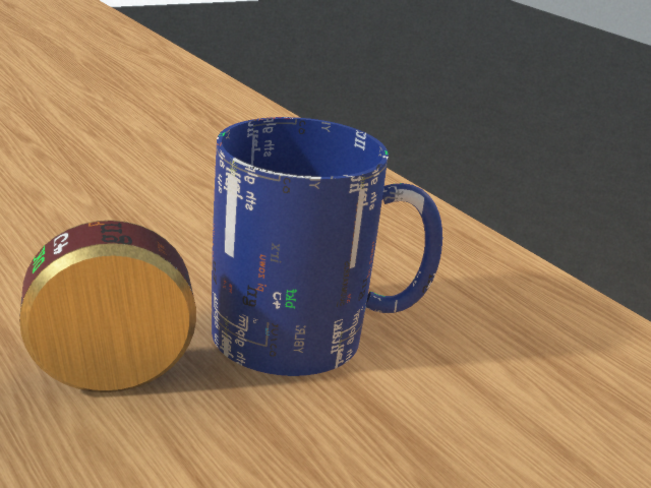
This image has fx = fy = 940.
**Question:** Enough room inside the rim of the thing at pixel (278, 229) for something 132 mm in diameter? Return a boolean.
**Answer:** false

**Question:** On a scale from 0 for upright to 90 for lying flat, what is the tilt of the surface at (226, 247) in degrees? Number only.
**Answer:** 1

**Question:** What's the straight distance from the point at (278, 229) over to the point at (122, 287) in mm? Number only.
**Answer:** 81

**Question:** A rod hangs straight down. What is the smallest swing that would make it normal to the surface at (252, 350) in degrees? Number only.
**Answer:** 87

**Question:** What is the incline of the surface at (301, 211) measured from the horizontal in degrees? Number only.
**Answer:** 90

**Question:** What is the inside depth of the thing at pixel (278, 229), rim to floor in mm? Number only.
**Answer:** 111

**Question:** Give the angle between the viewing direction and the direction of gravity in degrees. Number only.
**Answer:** 64

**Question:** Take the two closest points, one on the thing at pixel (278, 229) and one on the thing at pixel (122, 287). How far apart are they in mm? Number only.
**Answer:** 18

